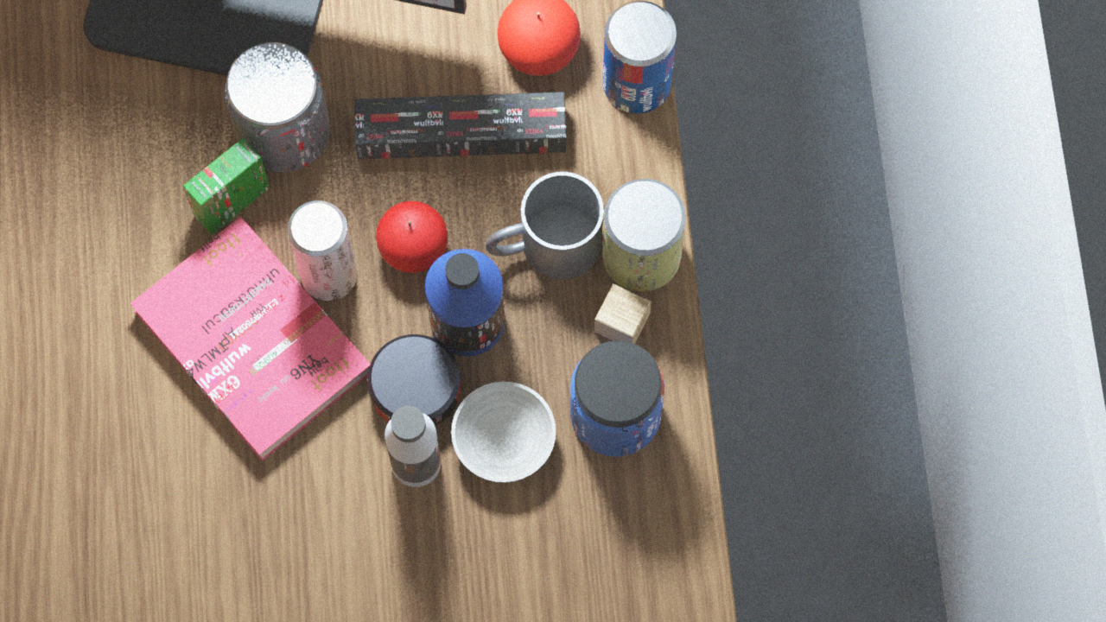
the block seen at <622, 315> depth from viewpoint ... 2.44 m
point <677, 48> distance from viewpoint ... 3.32 m
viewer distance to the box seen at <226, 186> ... 2.44 m
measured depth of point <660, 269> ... 2.43 m
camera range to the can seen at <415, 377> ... 2.42 m
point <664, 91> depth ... 2.52 m
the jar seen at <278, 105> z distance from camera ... 2.42 m
